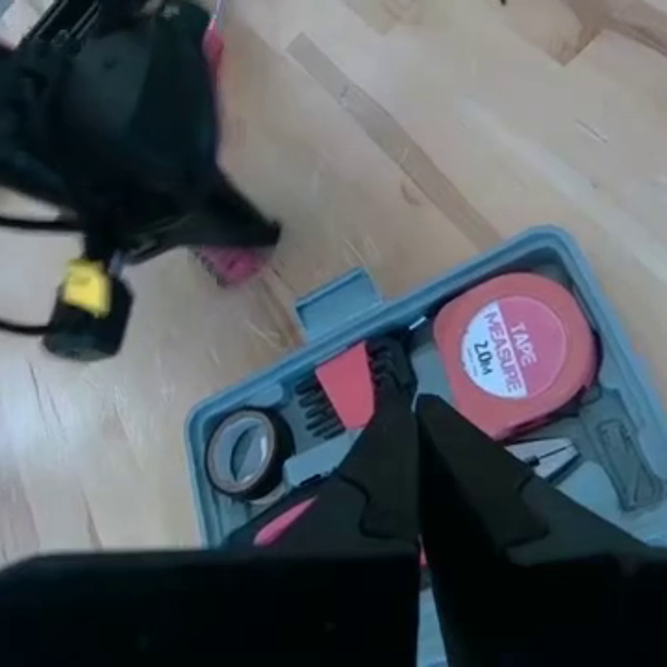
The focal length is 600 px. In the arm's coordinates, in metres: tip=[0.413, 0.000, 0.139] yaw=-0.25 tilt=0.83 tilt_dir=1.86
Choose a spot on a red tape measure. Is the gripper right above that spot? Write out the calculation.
Red tape measure: pixel (514, 358)
Spot straight below the gripper: (578, 491)
Error right in the image ≈ -0.012 m
Error up in the image ≈ 0.047 m
Image right, in the arm's axes = (cos(yaw), sin(yaw)) = (cos(-0.25), sin(-0.25)) = (0.969, -0.247)
Image up, in the arm's axes = (-sin(yaw), cos(yaw)) = (0.247, 0.969)
Move = error right * image right + error up * image up = -0.012 * (0.969, -0.247) + 0.047 * (0.247, 0.969) = (0.000, 0.049) m
Target = tip + move = (0.413, 0.000) + (0.000, 0.049) = (0.413, 0.049) m
Length of the move = sqrt(0.000^2 + 0.049^2) = 0.049 m
Lined up (within 0.02 m)? 0.049 >= 0.02, so no
